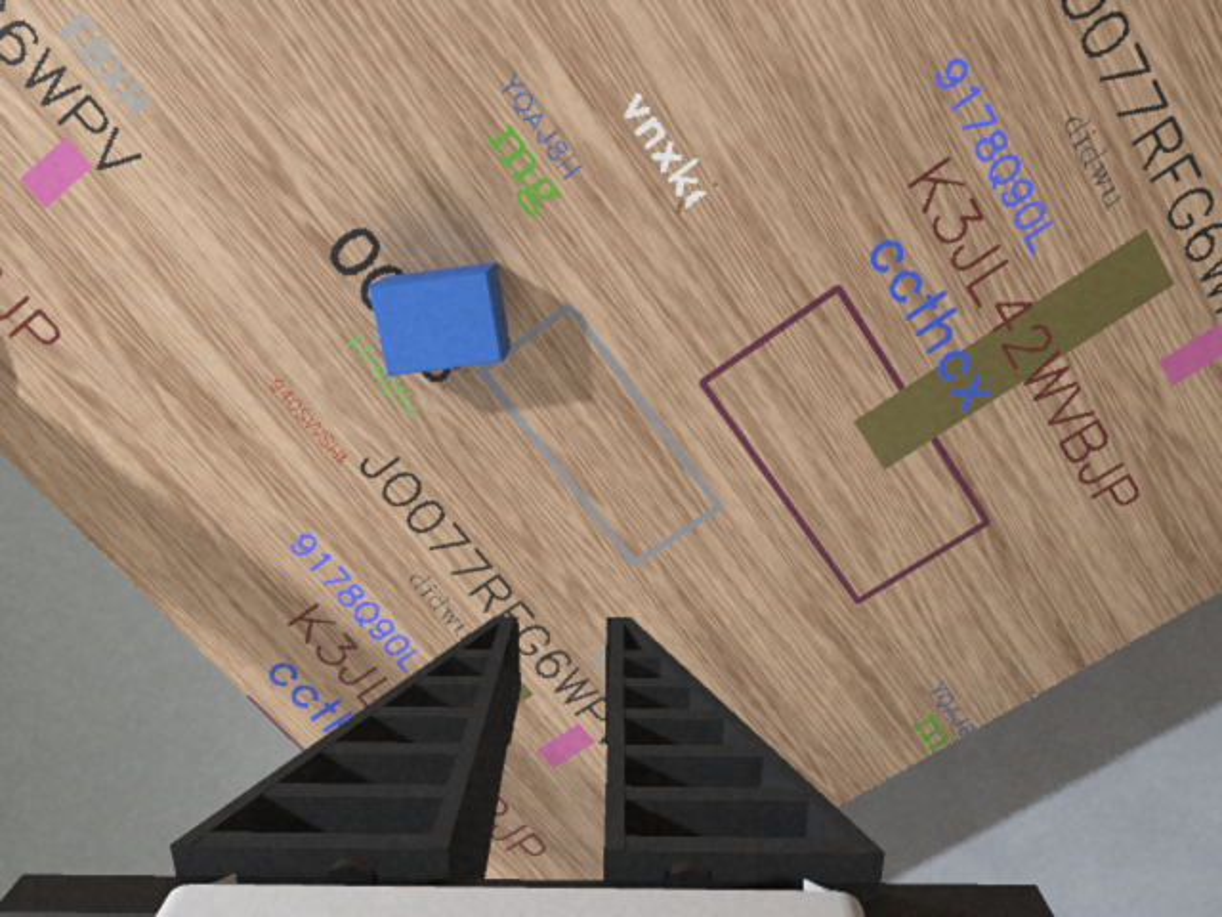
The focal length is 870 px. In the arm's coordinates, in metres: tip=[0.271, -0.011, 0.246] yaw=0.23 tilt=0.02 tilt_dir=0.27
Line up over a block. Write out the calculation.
Block: pixel (440, 319)
Where the gripper would land: (591, 343)
Offset right in the picture ≈ -0.065 m
Offset up in the picture ≈ 0.017 m
Picture right, in the arm's axes = (cos(yaw), sin(yaw)) = (cos(0.23), sin(0.23)) = (0.974, 0.228)
Picture up, in the arm's axes = (-sin(yaw), cos(yaw)) = (-0.228, 0.974)
Move = offset right × picture right + offset up × picture up = -0.065 × (0.974, 0.228) + 0.017 × (-0.228, 0.974) = (-0.067, 0.002) m
Target = tip + move = (0.271, -0.011) + (-0.067, 0.002) = (0.204, -0.009) m
Distance to move = √((-0.067)² + 0.002²) = 0.067 m
Lined up before the move (within 0.02 m)? 0.067 ≥ 0.02, so no
